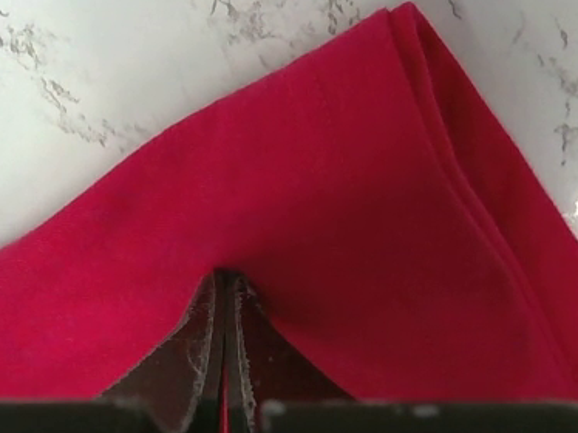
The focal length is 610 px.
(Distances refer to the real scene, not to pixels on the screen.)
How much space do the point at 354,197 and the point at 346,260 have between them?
15mm

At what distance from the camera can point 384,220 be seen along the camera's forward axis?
5.16 inches

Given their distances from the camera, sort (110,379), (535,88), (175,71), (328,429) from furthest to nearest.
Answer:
(110,379) → (175,71) → (535,88) → (328,429)

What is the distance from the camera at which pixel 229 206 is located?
141 millimetres

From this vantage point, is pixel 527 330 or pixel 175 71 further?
pixel 175 71

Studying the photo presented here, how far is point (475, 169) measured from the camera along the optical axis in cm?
12.7

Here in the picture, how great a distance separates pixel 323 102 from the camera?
13.0 cm

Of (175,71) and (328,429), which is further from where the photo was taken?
(175,71)

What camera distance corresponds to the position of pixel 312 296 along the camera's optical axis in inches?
5.55

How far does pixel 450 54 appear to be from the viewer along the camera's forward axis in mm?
124

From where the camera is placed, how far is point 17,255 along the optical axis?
167 millimetres

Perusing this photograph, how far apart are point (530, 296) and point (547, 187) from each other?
0.073 ft

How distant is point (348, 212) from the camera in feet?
0.434

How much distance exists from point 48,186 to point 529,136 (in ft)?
0.409

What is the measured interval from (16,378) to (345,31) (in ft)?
0.454

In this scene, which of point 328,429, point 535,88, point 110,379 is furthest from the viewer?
point 110,379

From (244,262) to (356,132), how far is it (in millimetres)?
41

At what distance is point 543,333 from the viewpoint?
0.412 feet

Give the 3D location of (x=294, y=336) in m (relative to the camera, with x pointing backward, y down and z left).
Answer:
(-0.145, 0.028, -0.001)

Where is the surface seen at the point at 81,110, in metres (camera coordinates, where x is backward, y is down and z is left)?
(-0.160, -0.029, 0.057)

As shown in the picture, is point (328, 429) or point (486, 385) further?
point (486, 385)

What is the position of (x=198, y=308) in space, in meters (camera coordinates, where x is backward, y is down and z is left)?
(-0.119, 0.018, 0.018)
